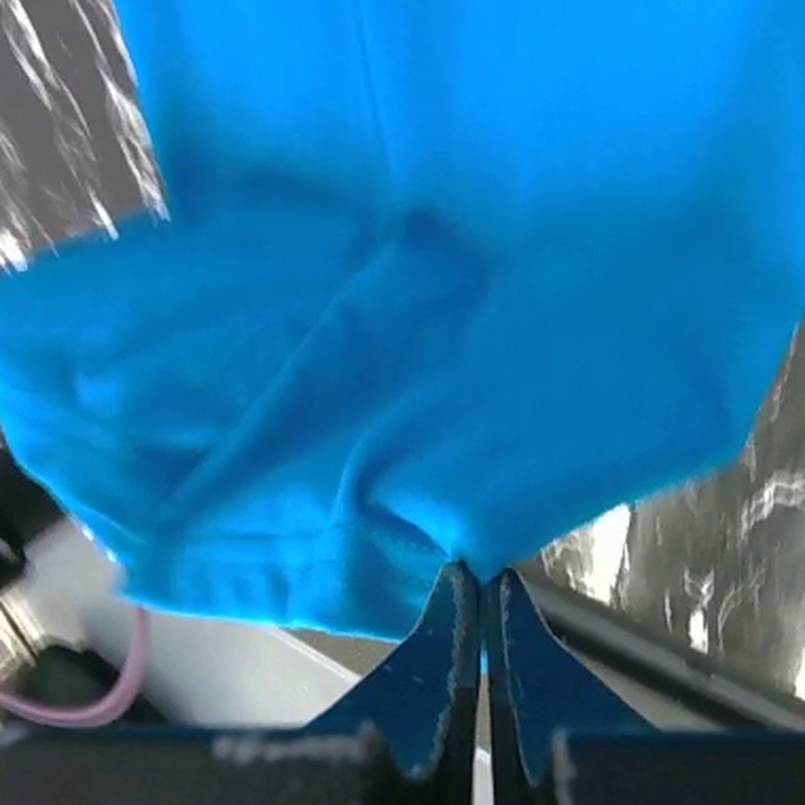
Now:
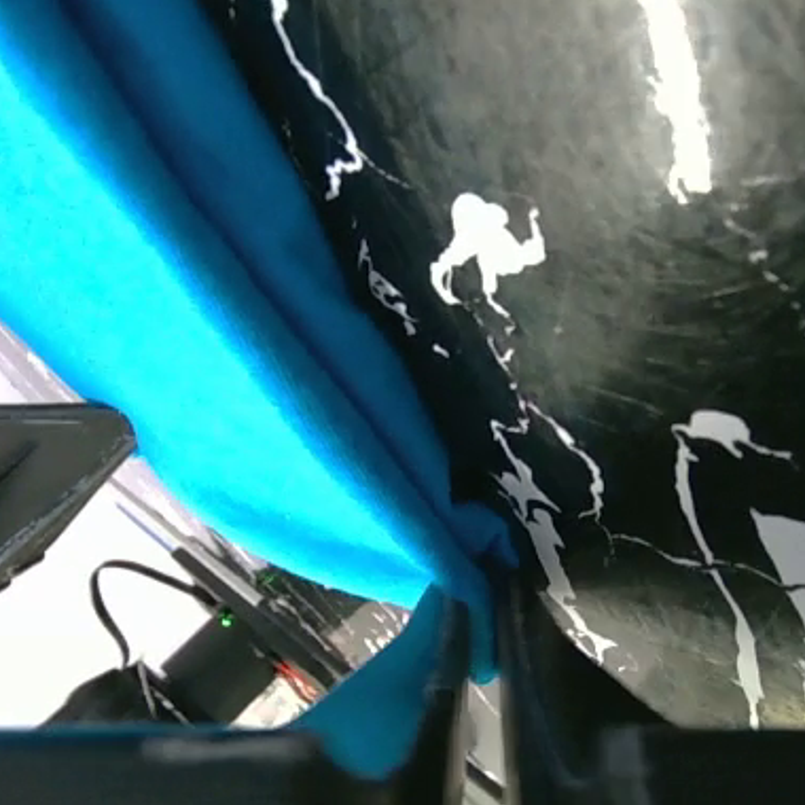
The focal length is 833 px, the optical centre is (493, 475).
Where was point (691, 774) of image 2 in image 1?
on the gripper
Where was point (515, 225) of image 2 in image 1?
out of view
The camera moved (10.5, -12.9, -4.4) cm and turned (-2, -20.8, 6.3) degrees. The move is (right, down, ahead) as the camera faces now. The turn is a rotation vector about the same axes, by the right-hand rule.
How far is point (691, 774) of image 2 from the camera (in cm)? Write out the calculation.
Same point in image 1: it moves with the camera, so can't triangulate
Depth ≈ 3.5 cm
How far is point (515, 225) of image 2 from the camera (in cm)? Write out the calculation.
Same point in image 1: out of view, so can't triangulate
Depth ≈ 7.9 cm
